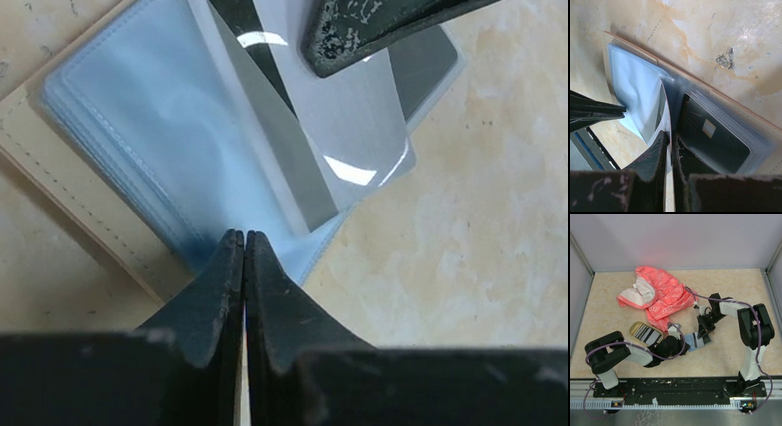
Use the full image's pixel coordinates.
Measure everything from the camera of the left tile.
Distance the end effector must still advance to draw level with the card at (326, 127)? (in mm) 37 millimeters
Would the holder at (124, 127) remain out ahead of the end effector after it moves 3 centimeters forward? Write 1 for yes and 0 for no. 0
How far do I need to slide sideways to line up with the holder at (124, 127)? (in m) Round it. left by 0.03 meters
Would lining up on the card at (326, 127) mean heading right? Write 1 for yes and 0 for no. 1
